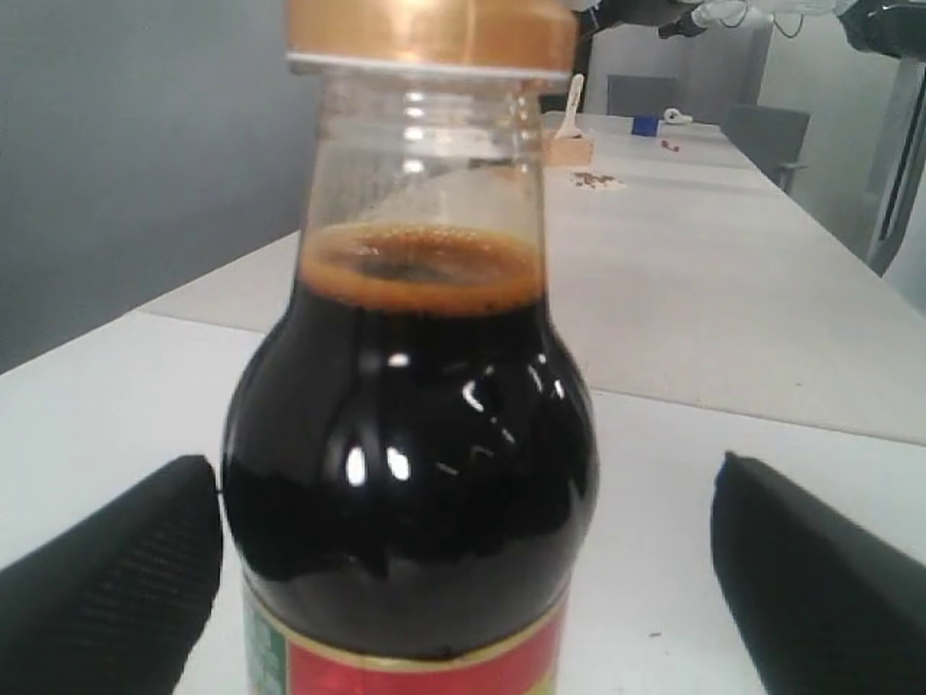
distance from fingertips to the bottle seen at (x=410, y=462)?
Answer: 2.3 centimeters
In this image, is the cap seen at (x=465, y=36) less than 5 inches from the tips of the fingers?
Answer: yes
